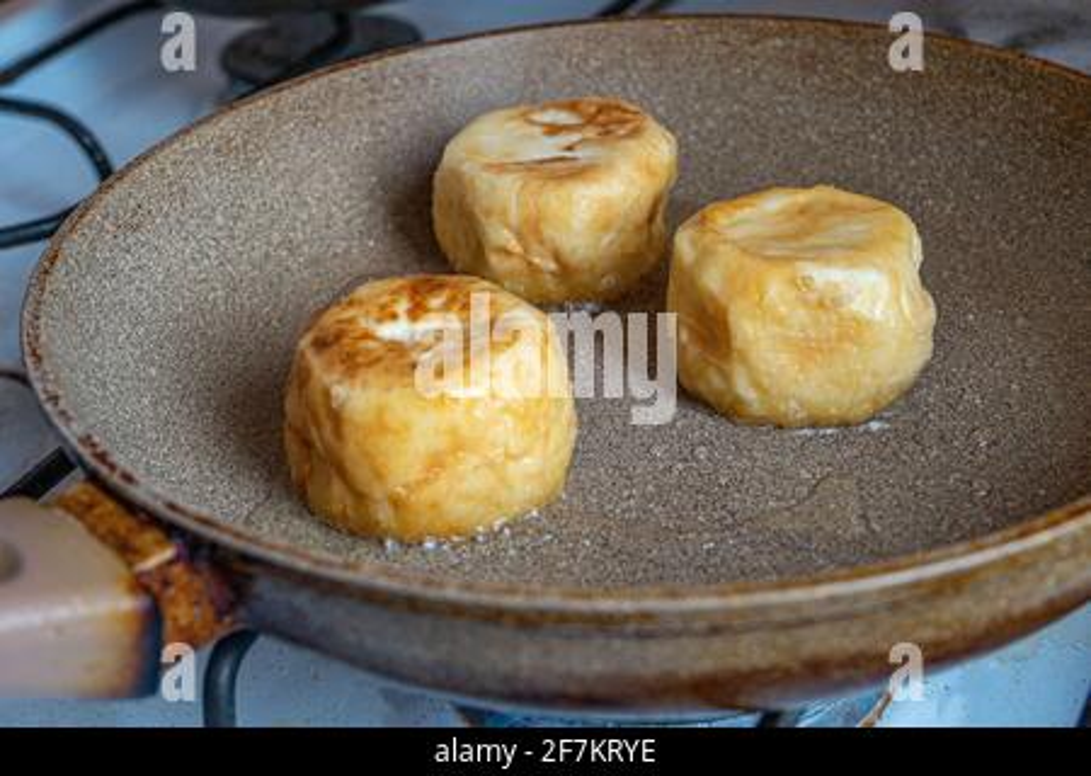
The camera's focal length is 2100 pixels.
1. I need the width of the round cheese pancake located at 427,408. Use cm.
6.3 centimeters wide.
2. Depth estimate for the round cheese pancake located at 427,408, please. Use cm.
Approximately 45.5 centimeters.
